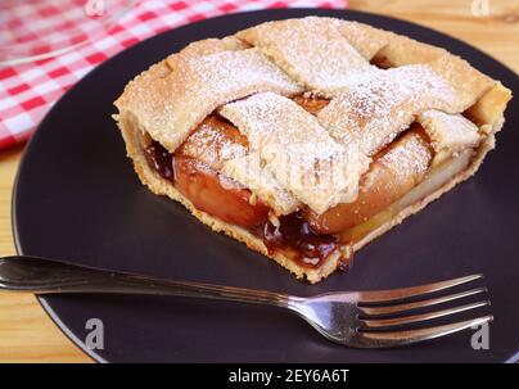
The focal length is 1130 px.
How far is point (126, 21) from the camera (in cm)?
56.4
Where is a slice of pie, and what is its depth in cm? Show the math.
Location: (307, 132)
Opposite edges: (126, 140), (500, 125)
Span in pixels = sqrt((500 - 126)^2 + (140 - 125)^2) = 374 px
True span ≈ 14.5 cm
Distance = focal length * true span / span in pixels = 1130 * 14.5 / 374 = 43.8 cm
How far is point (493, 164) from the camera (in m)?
0.47
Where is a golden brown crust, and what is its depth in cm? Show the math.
Location: (351, 67)
Opposite edges: (120, 109), (505, 105)
Span in pixels = sqrt((505 - 120)^2 + (109 - 105)^2) = 385 px
True span ≈ 15.5 cm
Distance = focal length * true span / span in pixels = 1130 * 15.5 / 385 = 45.5 cm
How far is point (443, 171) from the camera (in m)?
0.46
